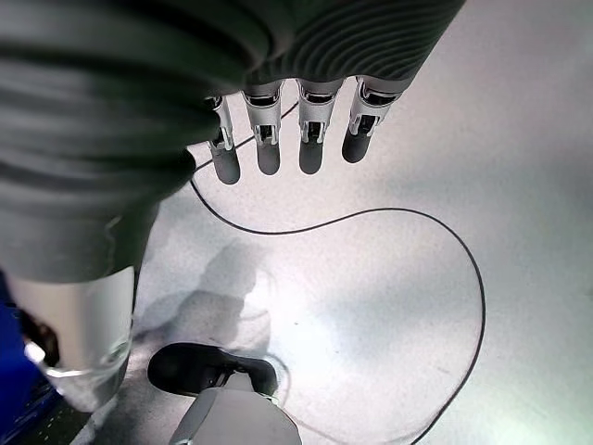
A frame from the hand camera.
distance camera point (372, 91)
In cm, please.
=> around 11.1 centimetres
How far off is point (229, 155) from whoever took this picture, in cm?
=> around 16.5 centimetres
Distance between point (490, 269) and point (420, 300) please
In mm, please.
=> around 158 millimetres
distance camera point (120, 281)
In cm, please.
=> around 6.6 centimetres
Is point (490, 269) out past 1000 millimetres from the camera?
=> no
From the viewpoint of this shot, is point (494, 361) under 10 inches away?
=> no
